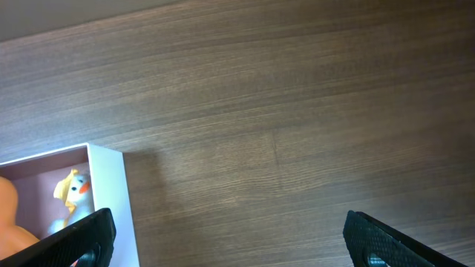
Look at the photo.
The yellow cap at 61,187 is how far from the camera?
a) 34 cm
b) 18 cm
a) 34 cm
Relative to my fingertips, how far to the side is the yellow cap at 61,187?
a) 25 cm right
b) 25 cm left
b) 25 cm left
